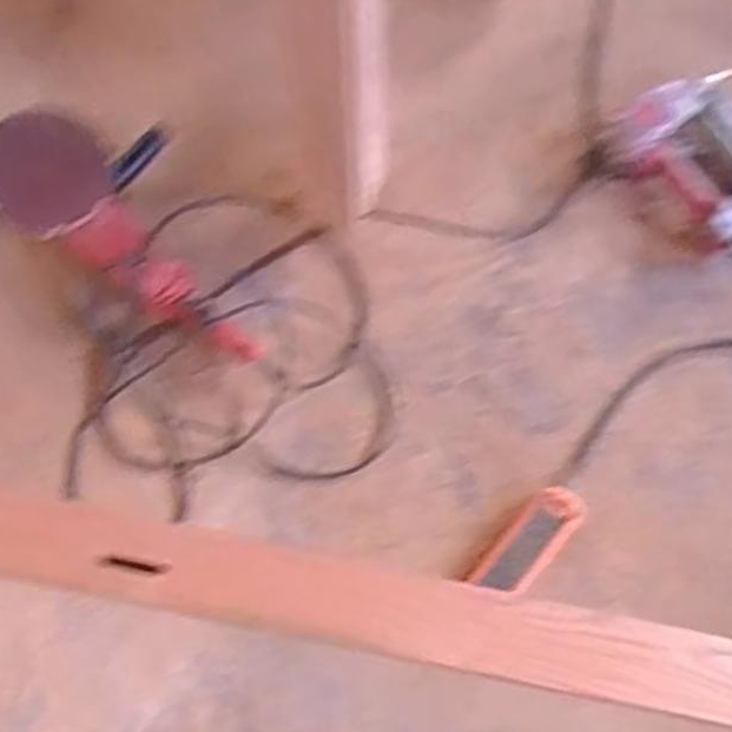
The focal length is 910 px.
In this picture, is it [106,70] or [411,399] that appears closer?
[411,399]

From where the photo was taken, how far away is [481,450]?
128.8 centimetres

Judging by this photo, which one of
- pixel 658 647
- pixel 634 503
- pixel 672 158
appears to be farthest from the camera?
pixel 672 158

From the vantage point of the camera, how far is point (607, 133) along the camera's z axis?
1.433m

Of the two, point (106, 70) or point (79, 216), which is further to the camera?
point (106, 70)

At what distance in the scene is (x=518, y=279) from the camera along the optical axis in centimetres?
138.0

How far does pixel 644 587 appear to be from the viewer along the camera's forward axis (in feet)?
4.015

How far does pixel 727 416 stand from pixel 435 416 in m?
0.423

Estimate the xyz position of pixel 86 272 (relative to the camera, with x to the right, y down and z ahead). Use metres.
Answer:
(-0.405, -0.128, 1.352)

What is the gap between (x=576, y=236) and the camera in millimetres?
1406

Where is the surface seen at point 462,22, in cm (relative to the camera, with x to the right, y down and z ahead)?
(16.2, -56.1, 162.4)

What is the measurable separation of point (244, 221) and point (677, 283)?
0.658 metres

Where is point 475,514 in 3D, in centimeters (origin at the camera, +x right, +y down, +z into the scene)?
(15.2, 20.8, 123.8)

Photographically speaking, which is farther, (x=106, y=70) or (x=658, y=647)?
(x=106, y=70)

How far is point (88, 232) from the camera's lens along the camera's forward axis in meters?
1.341

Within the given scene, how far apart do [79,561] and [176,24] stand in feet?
3.510

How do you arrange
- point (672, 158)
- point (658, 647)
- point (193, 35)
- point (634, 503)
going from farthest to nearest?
point (193, 35), point (672, 158), point (634, 503), point (658, 647)

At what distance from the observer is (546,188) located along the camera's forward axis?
144.7 centimetres

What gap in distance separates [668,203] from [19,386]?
1022 millimetres

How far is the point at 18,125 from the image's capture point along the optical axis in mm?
1347

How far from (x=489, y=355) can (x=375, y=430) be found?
0.204 metres

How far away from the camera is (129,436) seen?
130.5 centimetres

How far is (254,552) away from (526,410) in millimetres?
649
